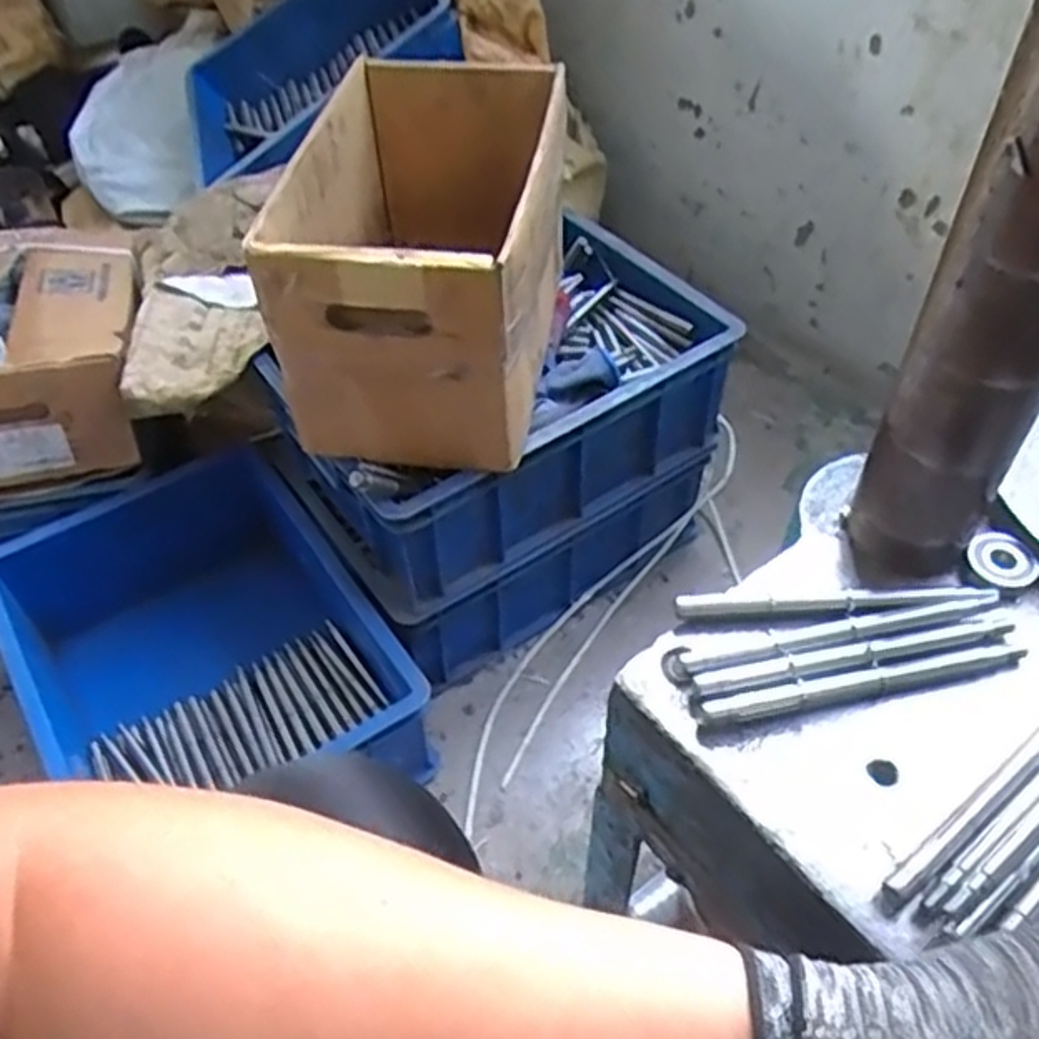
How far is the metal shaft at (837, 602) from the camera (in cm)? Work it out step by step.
Edges: (674, 608), (994, 600)
Actual size ≈ 16.3 cm
Apparent size = sqrt((994 - 674)^2 + (608 - 600)^2) = 320 px
Focal length ≈ 930 px
Distance = focal length * actual size / apparent size = 930 * 16.3 / 320 = 47.4 cm
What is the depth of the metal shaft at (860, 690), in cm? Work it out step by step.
Edges: (697, 718), (1025, 652)
Actual size ≈ 16.0 cm
Apparent size = sqrt((1025 - 697)^2 + (718 - 652)^2) = 335 px
Distance = focal length * actual size / apparent size = 930 * 16.0 / 335 = 44.4 cm
